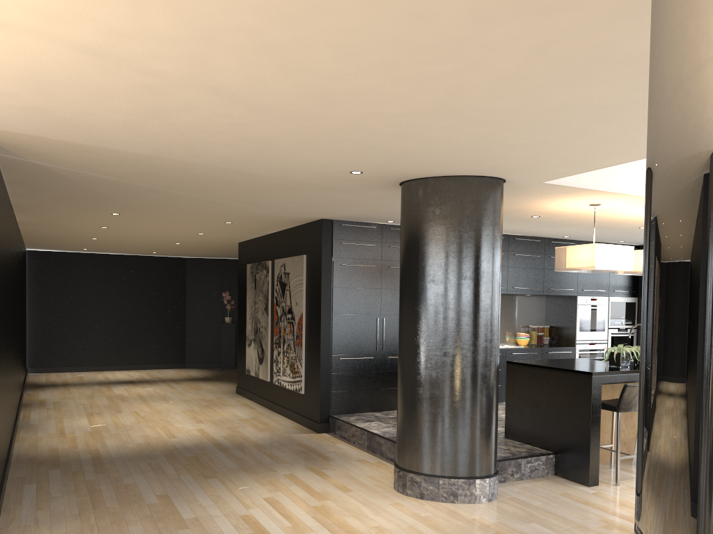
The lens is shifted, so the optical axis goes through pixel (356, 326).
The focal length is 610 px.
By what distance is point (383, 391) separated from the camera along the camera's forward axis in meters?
8.23

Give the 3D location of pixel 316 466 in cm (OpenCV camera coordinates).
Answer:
(-41, 143, 627)

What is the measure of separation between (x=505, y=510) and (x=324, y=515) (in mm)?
1480

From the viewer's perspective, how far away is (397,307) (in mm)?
8283

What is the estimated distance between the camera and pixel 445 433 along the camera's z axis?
203 inches

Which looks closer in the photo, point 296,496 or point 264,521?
point 264,521

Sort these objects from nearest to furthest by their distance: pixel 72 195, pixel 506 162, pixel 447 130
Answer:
pixel 447 130 → pixel 506 162 → pixel 72 195

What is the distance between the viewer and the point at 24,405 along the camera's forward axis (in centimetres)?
953

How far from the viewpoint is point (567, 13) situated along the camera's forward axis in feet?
7.36

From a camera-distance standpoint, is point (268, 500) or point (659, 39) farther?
point (268, 500)

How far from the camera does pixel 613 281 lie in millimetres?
10143

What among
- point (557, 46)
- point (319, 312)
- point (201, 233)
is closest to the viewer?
point (557, 46)

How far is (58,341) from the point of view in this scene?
1386 cm

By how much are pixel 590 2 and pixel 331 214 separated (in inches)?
211

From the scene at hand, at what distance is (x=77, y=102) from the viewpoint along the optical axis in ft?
11.0

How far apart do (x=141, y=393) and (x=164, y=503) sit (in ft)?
20.9

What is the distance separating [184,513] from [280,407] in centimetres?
427

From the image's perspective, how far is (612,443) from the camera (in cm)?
631

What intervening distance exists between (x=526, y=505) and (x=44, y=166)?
4847 mm

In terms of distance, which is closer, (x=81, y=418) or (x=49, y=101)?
(x=49, y=101)

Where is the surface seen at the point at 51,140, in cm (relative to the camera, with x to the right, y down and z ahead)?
(-206, -125, 415)

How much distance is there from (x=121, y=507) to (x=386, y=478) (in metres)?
2.37

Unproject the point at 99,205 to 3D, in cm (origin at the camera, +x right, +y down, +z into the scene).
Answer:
(-292, -137, 699)
